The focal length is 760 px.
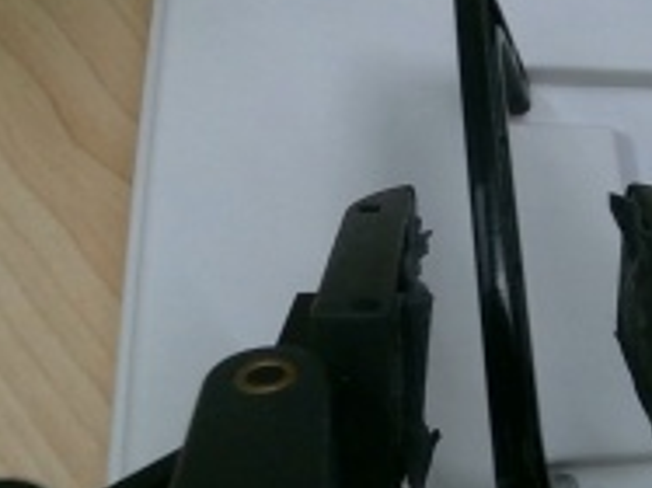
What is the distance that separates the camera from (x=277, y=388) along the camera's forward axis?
0.07 metres

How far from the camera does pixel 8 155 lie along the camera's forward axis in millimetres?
205

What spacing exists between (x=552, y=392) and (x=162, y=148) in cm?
10.1

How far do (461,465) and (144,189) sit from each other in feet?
0.30

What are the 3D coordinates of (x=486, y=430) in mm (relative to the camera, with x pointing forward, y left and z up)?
(157, -34, -39)

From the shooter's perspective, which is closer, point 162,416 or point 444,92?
point 162,416

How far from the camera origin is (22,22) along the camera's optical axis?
0.22 m

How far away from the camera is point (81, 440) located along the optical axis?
0.18 meters

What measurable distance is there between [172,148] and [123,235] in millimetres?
33

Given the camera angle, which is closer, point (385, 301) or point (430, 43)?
point (385, 301)

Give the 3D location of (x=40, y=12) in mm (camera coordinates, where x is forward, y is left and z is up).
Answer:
(218, 77, 64)

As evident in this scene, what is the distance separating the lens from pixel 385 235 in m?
0.09

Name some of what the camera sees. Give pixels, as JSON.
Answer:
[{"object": "upright black handle", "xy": [493, 210]}]

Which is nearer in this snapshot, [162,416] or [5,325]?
[162,416]

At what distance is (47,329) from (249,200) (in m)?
0.06

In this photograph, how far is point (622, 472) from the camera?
0.499ft

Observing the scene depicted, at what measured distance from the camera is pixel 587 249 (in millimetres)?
168

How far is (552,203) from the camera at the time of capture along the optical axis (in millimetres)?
172
